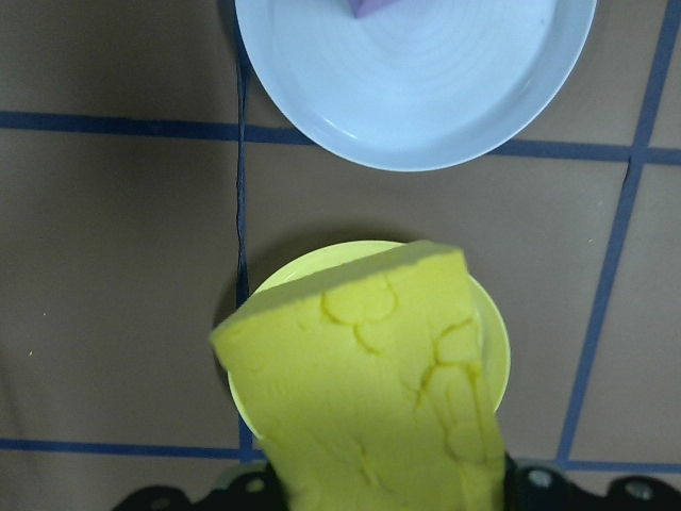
Distance between the yellow plate near [495, 340] and the yellow foam block near [372, 383] please
Answer in mm.
~256 mm
Camera-to-yellow foam block near [372, 383] range? Answer in mm.
~115 mm
What's the z-distance of the point at [195, 34] from the camera? Answer in mm.
~285 mm
Is the point at [252, 32] or is the point at [12, 224] the farther one from the camera?
The point at [12, 224]
Looking at this photo, what's the depth of the yellow plate near [495, 340]? Answer in mm.
~349 mm
At what distance from the camera does the point at [265, 31] appear? Answer in mm.
~282 mm
Tell me the distance from the viewpoint to the point at [173, 351]. Answer in mm.
~357 mm
